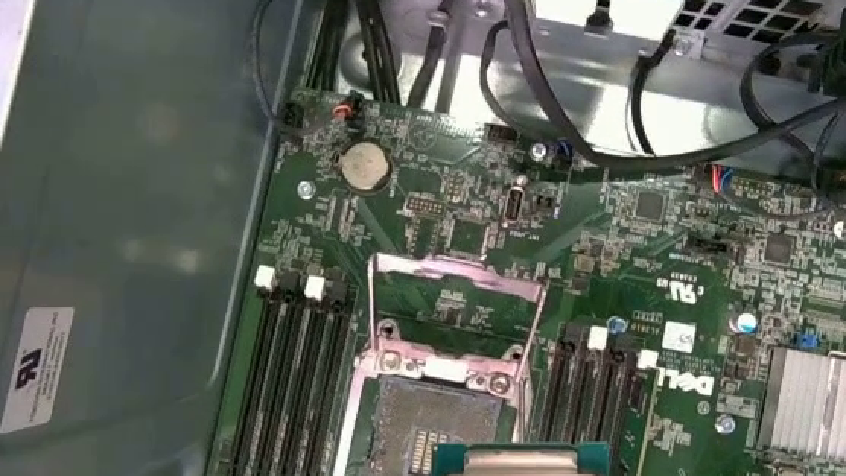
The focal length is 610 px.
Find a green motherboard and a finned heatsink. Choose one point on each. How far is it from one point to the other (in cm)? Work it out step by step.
Green motherboard: pixel (677, 304), depth: about 25.8 cm
Finned heatsink: pixel (823, 402), depth: about 24.5 cm
Difference in the image plane: about 6.9 cm
Depth difference = 25.8 - 24.5 = 1.3 cm
Distance = sqrt(difference in the image plane^2 + depth difference^2) = sqrt(6.9^2 + 1.3^2) = 7.0 cm
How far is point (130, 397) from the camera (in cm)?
18.9
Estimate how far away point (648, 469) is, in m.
0.255
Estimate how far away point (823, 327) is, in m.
0.258
